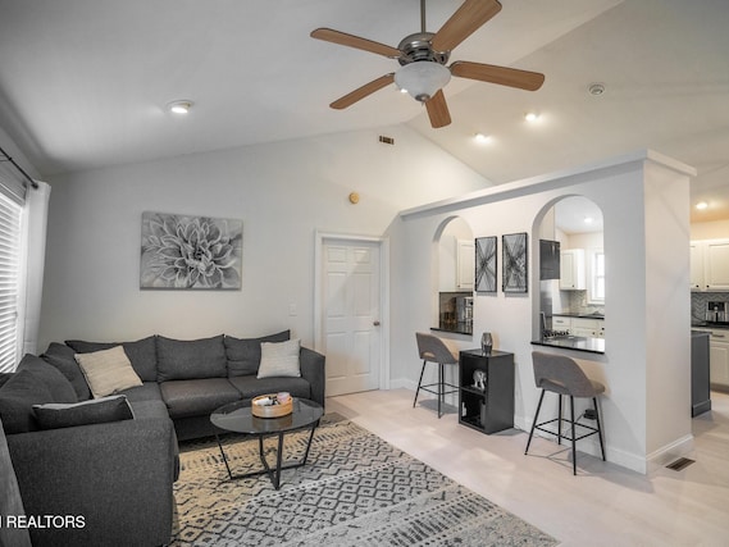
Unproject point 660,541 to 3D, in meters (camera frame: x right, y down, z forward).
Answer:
(1.56, 1.41, 2.21)

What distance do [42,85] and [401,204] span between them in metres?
4.04

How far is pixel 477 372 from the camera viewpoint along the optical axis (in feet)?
13.5

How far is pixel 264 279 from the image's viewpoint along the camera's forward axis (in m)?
4.78

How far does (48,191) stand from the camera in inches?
135

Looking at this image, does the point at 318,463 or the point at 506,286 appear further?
the point at 506,286

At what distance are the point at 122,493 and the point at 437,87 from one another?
98.4 inches

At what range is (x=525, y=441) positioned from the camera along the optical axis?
12.1ft

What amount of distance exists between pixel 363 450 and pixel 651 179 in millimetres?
3034

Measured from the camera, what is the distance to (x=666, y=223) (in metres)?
3.25

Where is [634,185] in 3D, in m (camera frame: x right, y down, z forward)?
(2.00, -0.65, 3.11)

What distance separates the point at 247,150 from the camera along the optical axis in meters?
4.72

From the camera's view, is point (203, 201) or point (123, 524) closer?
point (123, 524)

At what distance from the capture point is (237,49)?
7.77 ft

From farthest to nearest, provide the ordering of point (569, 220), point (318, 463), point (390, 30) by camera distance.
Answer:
point (569, 220)
point (318, 463)
point (390, 30)

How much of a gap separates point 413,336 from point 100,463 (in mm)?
3866

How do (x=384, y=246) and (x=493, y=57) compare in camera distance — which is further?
(x=384, y=246)

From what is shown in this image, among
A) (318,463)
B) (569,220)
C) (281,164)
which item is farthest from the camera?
(569,220)

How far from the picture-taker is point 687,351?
346cm

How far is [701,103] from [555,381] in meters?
2.79

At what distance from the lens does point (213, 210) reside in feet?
14.9

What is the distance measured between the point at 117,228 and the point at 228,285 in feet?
3.73

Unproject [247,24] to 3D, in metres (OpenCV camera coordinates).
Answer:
(-0.58, -1.23, 2.15)
